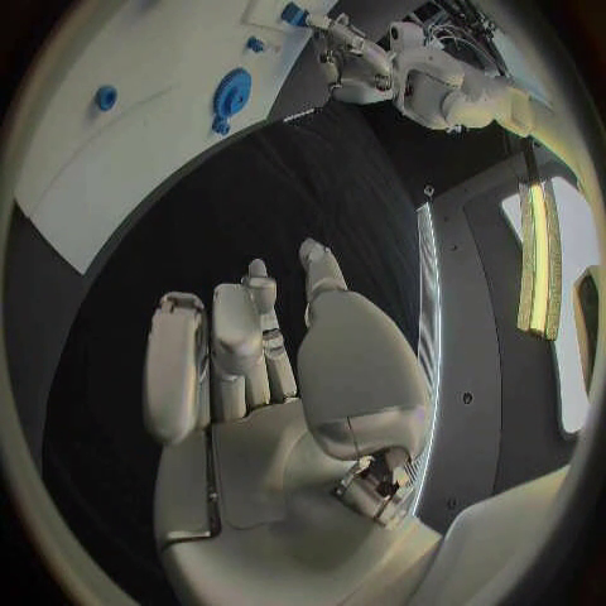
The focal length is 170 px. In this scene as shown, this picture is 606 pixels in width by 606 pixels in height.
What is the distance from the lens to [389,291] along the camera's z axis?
126.7 centimetres

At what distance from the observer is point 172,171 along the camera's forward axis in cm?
16.0

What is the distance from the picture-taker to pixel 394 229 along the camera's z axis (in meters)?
1.51

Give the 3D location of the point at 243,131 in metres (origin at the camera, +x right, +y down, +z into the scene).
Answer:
(-0.102, -0.248, 0.245)

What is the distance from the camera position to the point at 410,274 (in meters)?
1.68

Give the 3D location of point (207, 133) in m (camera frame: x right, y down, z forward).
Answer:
(-0.124, -0.184, 0.170)

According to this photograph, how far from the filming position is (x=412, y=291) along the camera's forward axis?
5.410 feet

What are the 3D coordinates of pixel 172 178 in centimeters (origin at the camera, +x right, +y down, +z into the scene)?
(-17.1, -13.2, 17.0)

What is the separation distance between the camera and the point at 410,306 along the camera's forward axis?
1.57 metres

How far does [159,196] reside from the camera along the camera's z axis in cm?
16.6

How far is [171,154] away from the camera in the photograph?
14.0 cm

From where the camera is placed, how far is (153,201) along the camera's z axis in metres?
0.16
